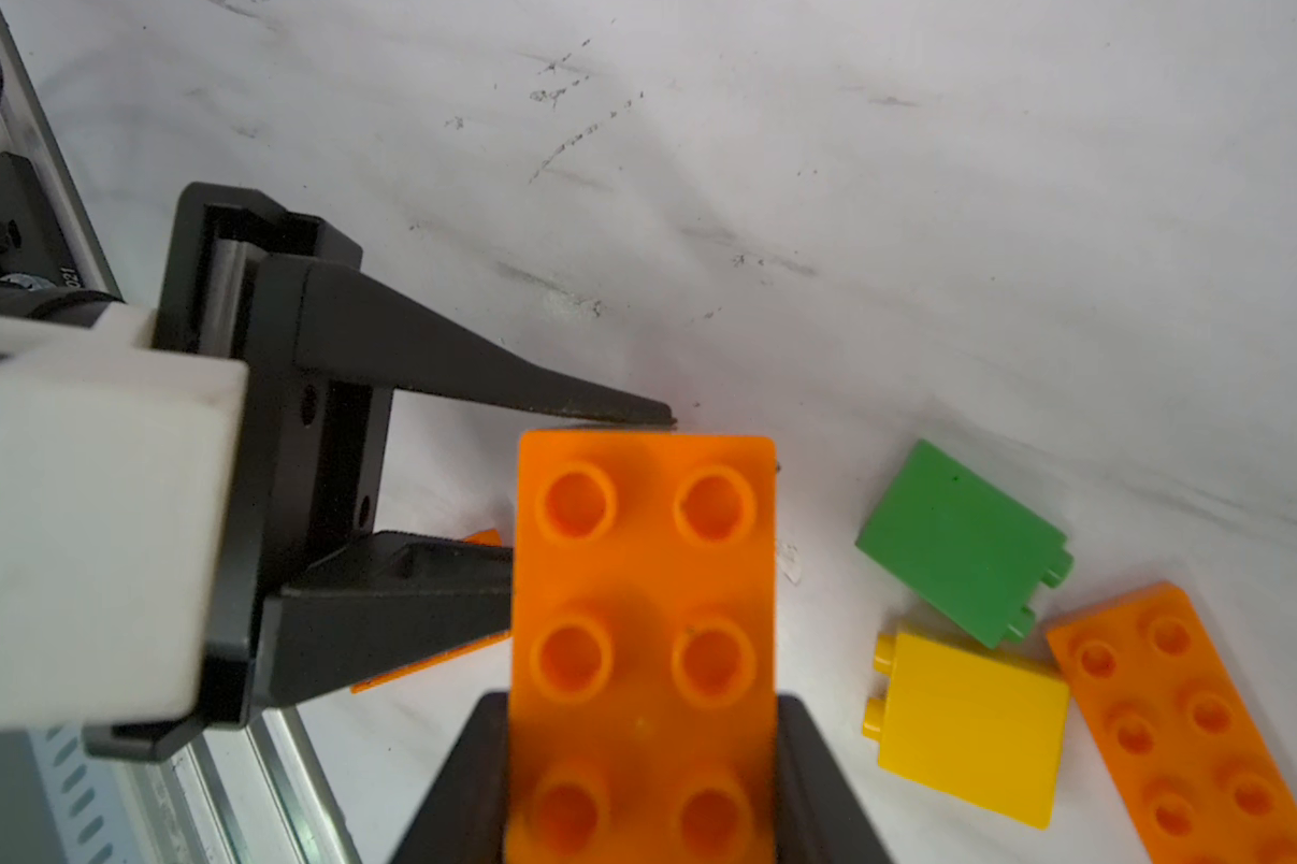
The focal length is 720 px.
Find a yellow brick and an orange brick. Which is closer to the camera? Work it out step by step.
Yellow brick: at (965, 722), depth ≈ 17.2 cm
Orange brick: at (643, 601), depth ≈ 8.2 cm
Depths: 8.2 < 17.2
Closer to the camera: orange brick
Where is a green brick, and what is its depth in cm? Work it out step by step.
Location: (951, 534)
Edges: (930, 602), (1003, 493)
Apparent size = √((1003 − 930)² + (602 − 493)²) = 131 px
Real size ≈ 3.1 cm
Distance from the camera = focal length × real size ÷ apparent size = 720 × 3.1 ÷ 131 = 17.0 cm
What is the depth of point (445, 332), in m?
0.139
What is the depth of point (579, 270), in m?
0.240
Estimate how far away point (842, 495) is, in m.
0.203
